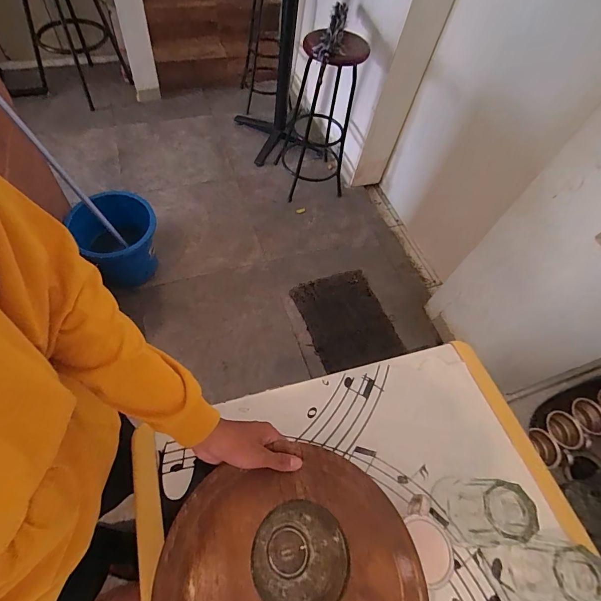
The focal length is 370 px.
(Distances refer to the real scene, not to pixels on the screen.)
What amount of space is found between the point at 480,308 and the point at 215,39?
7.377ft

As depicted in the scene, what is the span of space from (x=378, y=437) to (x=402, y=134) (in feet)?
5.25

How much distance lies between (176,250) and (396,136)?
1.22 meters

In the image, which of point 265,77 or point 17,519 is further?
point 265,77

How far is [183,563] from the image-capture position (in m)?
0.43

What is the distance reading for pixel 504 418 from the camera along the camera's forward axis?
664 mm

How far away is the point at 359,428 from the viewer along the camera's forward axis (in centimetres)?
62.9

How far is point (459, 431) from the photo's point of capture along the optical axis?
639mm

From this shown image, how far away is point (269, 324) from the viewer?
1.60m

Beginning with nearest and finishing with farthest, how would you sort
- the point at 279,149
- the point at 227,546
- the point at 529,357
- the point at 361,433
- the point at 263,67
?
1. the point at 227,546
2. the point at 361,433
3. the point at 529,357
4. the point at 279,149
5. the point at 263,67

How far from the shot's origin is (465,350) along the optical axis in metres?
0.73

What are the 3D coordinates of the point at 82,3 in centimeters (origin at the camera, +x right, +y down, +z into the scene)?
(-131.7, -179.6, 199.6)

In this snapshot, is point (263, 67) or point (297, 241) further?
point (263, 67)

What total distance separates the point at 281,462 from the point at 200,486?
0.345 ft

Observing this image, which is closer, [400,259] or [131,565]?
[131,565]

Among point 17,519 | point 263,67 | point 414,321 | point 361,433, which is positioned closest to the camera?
point 17,519

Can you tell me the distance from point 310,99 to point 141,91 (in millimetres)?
1109

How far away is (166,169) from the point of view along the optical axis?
1970 millimetres

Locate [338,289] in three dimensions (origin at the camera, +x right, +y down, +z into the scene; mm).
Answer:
(164, -54, 1691)

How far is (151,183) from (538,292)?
1.81 m

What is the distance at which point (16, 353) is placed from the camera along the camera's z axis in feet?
0.90

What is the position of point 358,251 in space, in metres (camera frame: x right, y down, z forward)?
(0.278, -0.253, 1.851)

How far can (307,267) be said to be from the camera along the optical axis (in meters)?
1.79
